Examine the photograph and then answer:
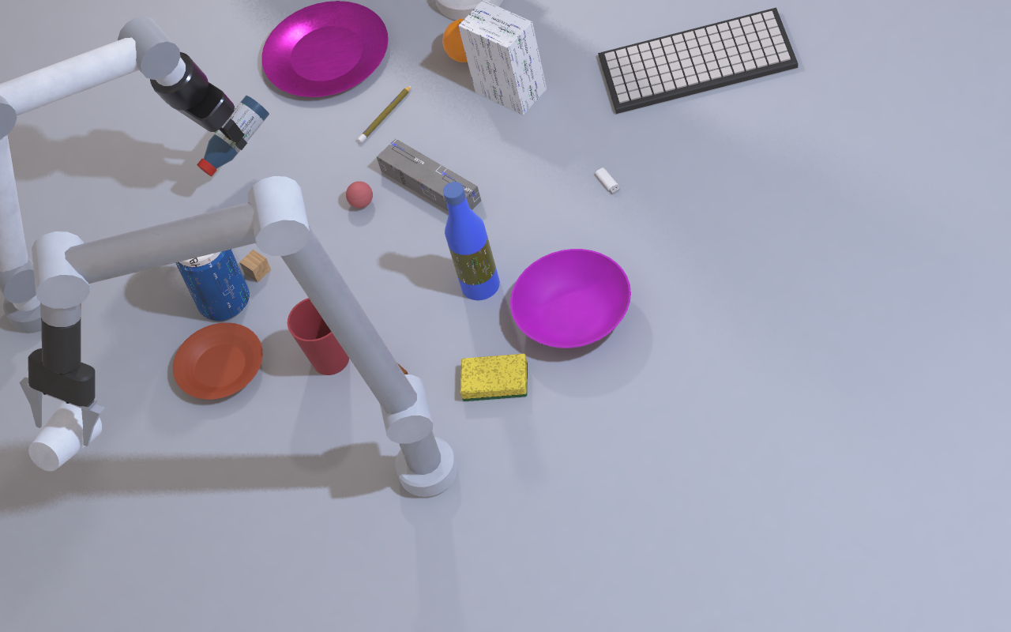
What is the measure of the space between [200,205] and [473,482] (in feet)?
2.382

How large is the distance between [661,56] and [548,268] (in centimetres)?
46.0

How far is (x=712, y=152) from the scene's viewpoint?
3178 millimetres

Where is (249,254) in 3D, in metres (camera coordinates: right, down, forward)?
(-0.399, -0.096, 3.169)

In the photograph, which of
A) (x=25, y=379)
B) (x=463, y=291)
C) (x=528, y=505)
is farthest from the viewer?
(x=463, y=291)

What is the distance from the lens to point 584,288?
10.031 feet

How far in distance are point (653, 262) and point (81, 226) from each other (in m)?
0.945

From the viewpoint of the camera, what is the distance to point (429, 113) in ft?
10.900

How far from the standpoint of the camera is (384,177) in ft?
10.688

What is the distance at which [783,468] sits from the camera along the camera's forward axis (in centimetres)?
282.7

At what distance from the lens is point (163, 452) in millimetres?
3014

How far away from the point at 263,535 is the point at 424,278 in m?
0.487

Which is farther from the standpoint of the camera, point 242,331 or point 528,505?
point 242,331

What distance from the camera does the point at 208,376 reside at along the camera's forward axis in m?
3.077

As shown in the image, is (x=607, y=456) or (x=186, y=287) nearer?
(x=607, y=456)

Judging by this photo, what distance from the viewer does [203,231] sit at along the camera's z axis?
241.8cm

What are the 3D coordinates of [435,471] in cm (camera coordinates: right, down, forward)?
(-9.9, 22.0, 287.5)
